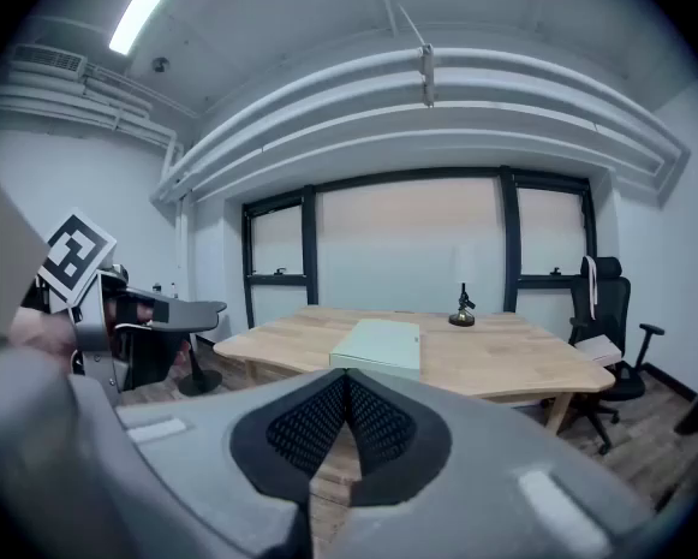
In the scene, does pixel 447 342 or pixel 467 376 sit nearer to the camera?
pixel 467 376

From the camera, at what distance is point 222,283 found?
171.2 centimetres

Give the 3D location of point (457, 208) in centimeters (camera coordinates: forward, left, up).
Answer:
(119.6, -80.9, 53.4)

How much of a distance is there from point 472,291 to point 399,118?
1290 mm

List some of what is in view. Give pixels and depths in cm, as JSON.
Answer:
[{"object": "folder", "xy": [381, 344], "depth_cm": 52.7}]

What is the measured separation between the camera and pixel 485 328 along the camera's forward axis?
68.1 cm

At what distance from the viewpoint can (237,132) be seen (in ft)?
3.191

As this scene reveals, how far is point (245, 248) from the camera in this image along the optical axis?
1.914 metres

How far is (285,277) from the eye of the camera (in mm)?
1747

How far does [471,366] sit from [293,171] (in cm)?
163.0

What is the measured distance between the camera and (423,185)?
1.267 m

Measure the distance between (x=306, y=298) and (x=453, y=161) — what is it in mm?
1661

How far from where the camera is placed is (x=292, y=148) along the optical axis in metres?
1.199

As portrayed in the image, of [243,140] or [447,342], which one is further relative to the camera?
[243,140]

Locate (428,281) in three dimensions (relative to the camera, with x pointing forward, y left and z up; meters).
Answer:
(1.324, -0.607, -0.018)

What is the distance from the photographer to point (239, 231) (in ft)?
6.115

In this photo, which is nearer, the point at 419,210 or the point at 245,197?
the point at 419,210

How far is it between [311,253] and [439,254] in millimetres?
1063
